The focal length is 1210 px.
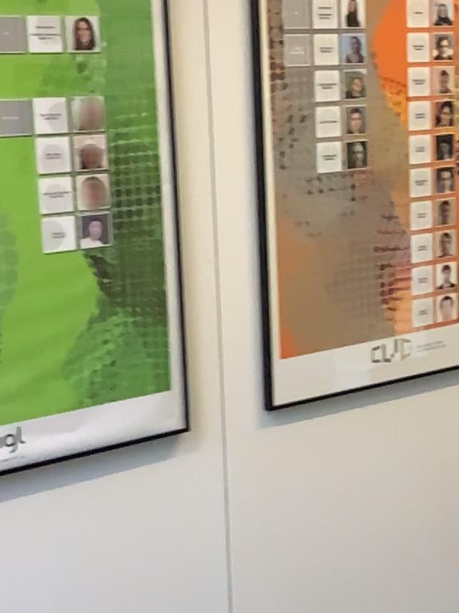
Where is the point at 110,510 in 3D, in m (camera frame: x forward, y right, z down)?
(2.84, -0.27, 0.47)

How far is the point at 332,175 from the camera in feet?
9.84

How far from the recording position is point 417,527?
11.0 ft

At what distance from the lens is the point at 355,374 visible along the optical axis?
314cm

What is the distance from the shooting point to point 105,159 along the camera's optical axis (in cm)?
266

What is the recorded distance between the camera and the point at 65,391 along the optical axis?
270 cm

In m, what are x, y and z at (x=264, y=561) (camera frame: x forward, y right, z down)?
(3.10, 0.09, 0.65)

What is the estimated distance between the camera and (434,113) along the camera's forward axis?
10.3 ft

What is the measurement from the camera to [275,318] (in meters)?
2.98

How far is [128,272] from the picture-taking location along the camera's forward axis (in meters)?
2.73

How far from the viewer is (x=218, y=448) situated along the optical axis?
2.97 meters
